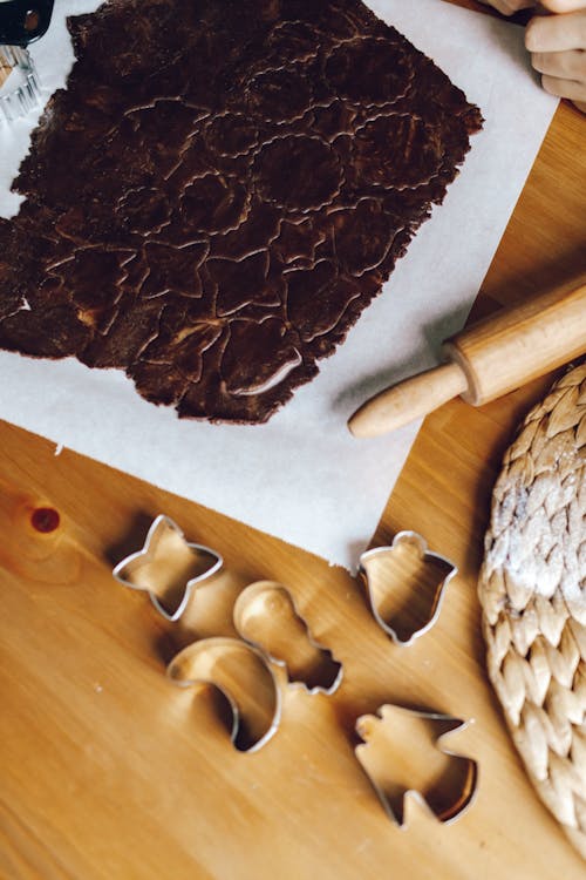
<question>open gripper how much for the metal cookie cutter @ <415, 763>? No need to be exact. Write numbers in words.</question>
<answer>Fifty-five millimetres.</answer>
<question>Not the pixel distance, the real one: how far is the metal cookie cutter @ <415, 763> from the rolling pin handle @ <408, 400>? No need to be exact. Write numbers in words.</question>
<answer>One hundred eighty-one millimetres.</answer>
